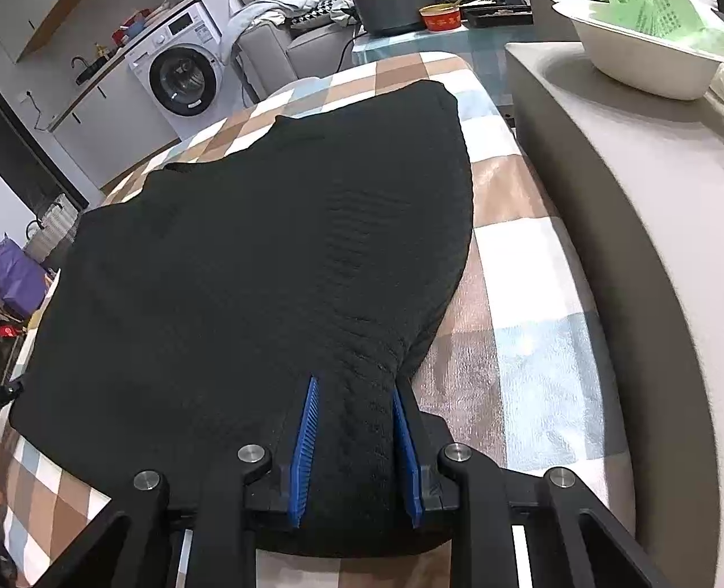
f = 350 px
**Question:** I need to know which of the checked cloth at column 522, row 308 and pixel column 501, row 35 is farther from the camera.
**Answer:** pixel column 501, row 35

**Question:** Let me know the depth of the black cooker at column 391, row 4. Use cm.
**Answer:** 84.7 cm

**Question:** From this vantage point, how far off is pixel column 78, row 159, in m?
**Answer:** 2.298 m

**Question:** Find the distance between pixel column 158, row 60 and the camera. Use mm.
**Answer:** 1601 mm

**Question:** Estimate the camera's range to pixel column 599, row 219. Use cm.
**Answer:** 13.8 cm

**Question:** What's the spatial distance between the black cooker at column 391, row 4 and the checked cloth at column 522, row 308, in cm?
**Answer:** 118.1 cm

